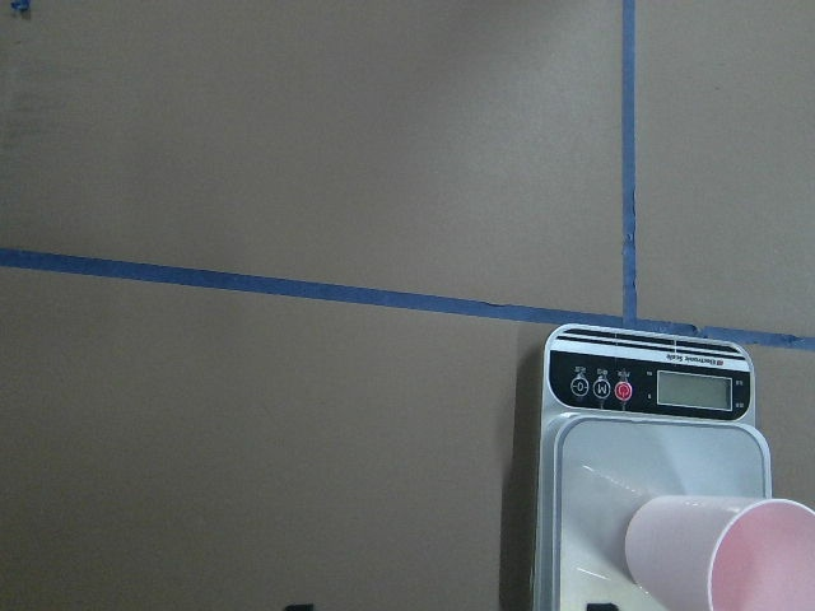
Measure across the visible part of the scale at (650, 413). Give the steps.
Physical size ≈ 14.7 cm
Edges: (538, 466), (770, 478)
Size in the image = √((770 - 538)² + (478 - 466)²) = 232 px
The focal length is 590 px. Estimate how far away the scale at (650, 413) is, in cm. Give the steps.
Distance = focal length · physical size / size in the image = 590 · 14.7 / 232 = 37.4 cm
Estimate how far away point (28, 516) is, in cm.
31.6
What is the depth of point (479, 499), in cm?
36.3
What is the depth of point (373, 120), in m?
0.39
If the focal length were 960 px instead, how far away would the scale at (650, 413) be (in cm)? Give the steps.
Distance = focal length · physical size / size in the image = 960 · 14.7 / 232 = 60.8 cm
